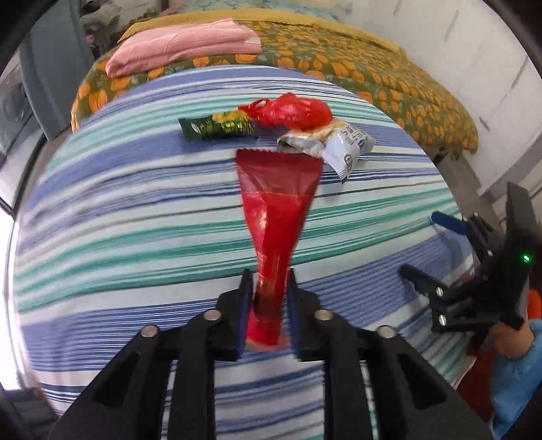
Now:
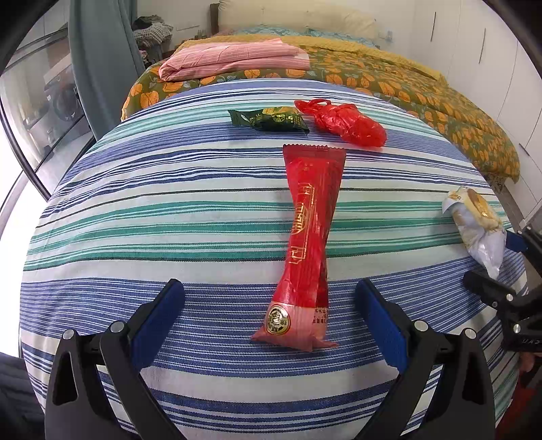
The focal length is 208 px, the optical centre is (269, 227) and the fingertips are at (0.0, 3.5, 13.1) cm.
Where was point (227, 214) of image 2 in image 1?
[193, 238]
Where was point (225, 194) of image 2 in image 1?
[188, 216]
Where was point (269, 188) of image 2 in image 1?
[225, 207]
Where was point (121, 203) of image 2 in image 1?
[94, 234]
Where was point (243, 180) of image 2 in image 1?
[201, 200]
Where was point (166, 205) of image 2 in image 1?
[138, 233]
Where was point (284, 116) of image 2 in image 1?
[233, 125]
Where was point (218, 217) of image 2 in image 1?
[186, 242]
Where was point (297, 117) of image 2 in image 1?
[246, 124]
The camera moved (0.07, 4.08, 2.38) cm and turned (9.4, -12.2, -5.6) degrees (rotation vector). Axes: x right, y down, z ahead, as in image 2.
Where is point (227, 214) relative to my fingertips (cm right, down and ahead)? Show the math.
In image 1: (193, 238)
Lens distortion: small
With the camera's turn undone = (193, 238) rotated by (-9.4, 12.2, 5.6) degrees = (237, 266)
Disparity in y = 266 - 214 = 52 px
Pixels from centre = 266 - 227 = 39 px
Depth = (focal length × move down - pixels from centre × move ahead) / disparity = (208 × 4.08 - 39 × 2.38) / 52 = (848.64 - 92.82) / 52 = 755.82 / 52 = 14.5 cm
Right of the camera = (x - centre x) × depth / focal length = (227 - 269) × 14.5 / 208 = -2.9 cm
Down from the camera = (y - centre y) × depth / focal length = (214 - 227) × 14.5 / 208 = -0.9 cm
From the fingertips = (right, down, depth) - fingertips = (-2.9, -0.9, 14.5) - (0.0, 3.5, 13.1) = (-2.9, -4.4, 1.4) cm
Would closing now pinch that exact spot? no
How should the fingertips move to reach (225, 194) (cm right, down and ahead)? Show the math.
In image 1: (188, 216)
Lens distortion: small
With the camera's turn undone = (188, 216) rotated by (-9.4, 12.2, 5.6) degrees = (235, 245)
Disparity in y = 245 - 194 = 51 px
Pixels from centre = 245 - 227 = 18 px
Depth = (focal length × move down - pixels from centre × move ahead) / disparity = (208 × 4.08 - 18 × 2.38) / 51 = (848.64 - 42.84) / 51 = 805.8 / 51 = 15.8 cm
Right of the camera ≈ -3.5 cm
Down from the camera ≈ -2.6 cm
From the fingertips = (right, down, depth) - fingertips = (-3.5, -2.6, 15.8) - (0.0, 3.5, 13.1) = (-3.5, -6.1, 2.7) cm
Would closing now pinch that exact spot? no
